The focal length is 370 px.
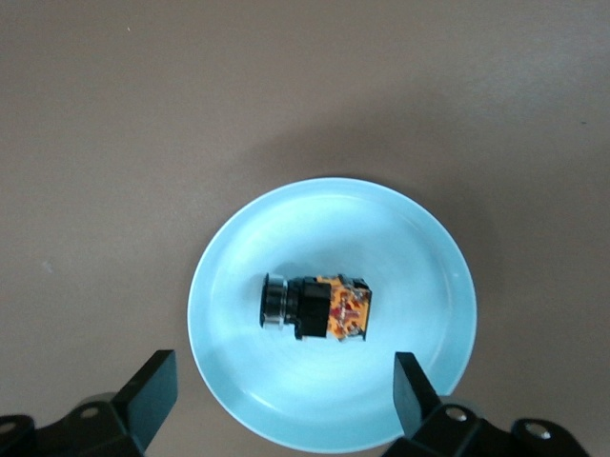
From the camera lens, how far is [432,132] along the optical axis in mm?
237

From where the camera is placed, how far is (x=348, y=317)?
0.226 meters

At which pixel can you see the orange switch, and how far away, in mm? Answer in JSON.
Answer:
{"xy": [318, 307], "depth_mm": 222}

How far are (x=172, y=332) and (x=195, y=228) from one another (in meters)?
0.077

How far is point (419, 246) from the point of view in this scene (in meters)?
0.238

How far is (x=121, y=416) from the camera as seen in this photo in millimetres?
109

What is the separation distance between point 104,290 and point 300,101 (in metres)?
0.185

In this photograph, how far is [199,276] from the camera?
0.234 metres

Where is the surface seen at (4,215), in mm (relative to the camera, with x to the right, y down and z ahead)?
(-205, -11, 247)

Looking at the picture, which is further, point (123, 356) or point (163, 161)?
point (123, 356)

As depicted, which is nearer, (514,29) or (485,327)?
(514,29)

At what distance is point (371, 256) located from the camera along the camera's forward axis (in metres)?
0.242

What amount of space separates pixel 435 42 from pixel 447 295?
0.530 ft

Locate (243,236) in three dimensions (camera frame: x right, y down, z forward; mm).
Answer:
(-41, 3, 237)

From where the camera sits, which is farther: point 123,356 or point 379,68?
point 123,356

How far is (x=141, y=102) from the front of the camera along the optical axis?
0.772ft

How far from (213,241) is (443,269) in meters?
0.148

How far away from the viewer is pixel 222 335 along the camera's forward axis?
24.8 cm
